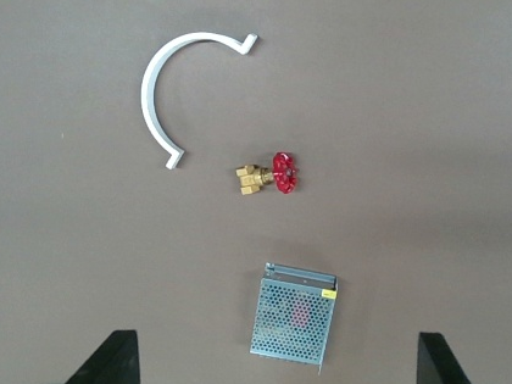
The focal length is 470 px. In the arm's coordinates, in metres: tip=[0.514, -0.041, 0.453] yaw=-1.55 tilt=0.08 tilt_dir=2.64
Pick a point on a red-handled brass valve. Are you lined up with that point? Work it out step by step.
Red-handled brass valve: at (283, 173)
Where the gripper would land: (313, 172)
Gap right in the picture ≈ -0.035 m
Gap up in the picture ≈ 0.006 m
Picture right, in the arm's axes = (cos(yaw), sin(yaw)) = (cos(-1.55), sin(-1.55)) = (0.021, -1.000)
Picture up, in the arm's axes = (-sin(yaw), cos(yaw)) = (1.000, 0.021)
Move = gap right × picture right + gap up × picture up = -0.035 × (0.021, -1.000) + 0.006 × (1.000, 0.021) = (0.005, 0.035) m
Target = tip + move = (0.514, -0.041) + (0.005, 0.035) = (0.519, -0.006) m
Length of the move = √(0.005² + 0.035²) = 0.035 m
Lined up (within 0.02 m)? 0.035 ≥ 0.02, so no
